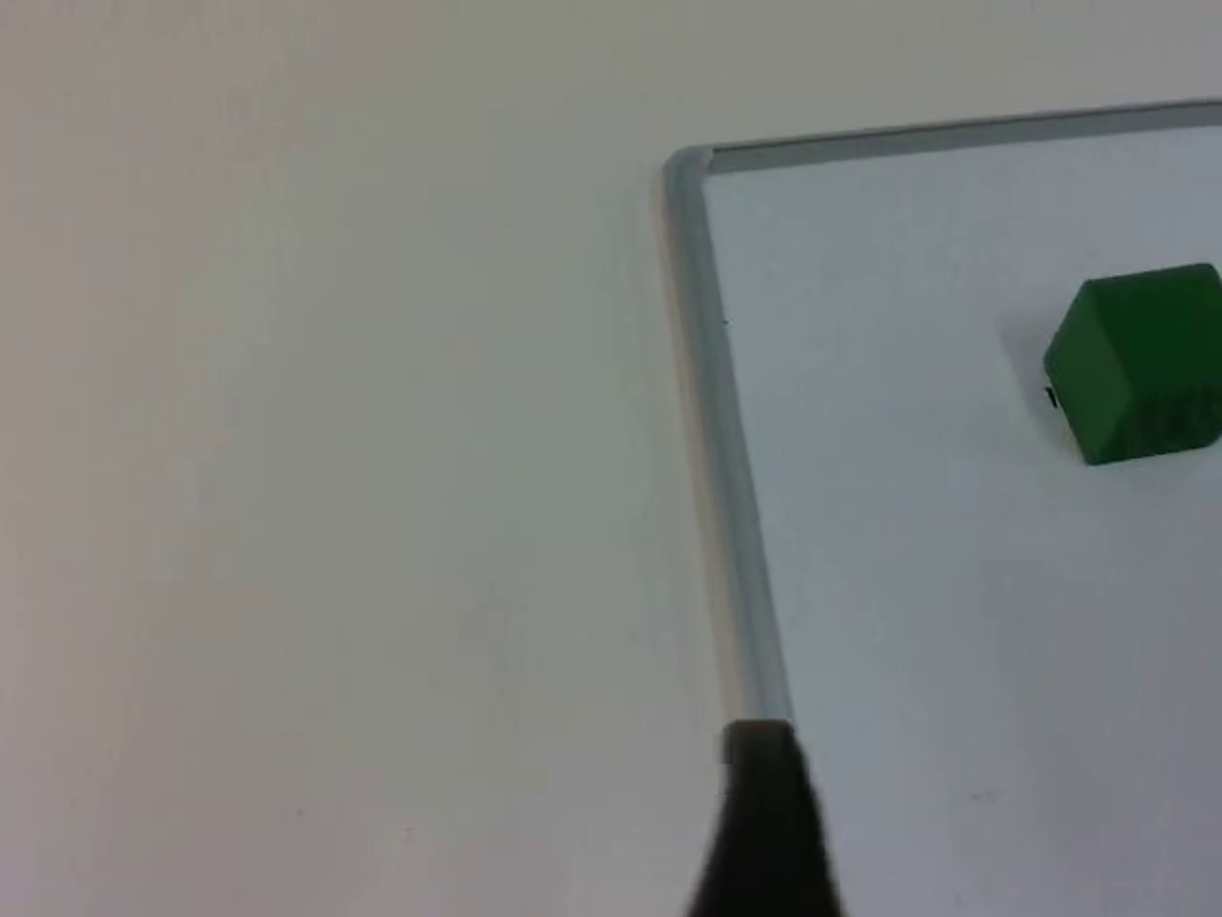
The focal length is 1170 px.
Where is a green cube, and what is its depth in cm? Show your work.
Location: (1135, 352)
Edge pixels: (1126, 276), (1152, 454)
Span in the image = sqrt((1152 - 1126)^2 + (454 - 276)^2) = 180 px
True span: about 6.6 cm
Distance from the camera = focal length * true span / span in the image = 1170 * 6.6 / 180 = 42.9 cm
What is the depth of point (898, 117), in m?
0.54
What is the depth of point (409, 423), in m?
0.46
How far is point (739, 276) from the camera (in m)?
0.49
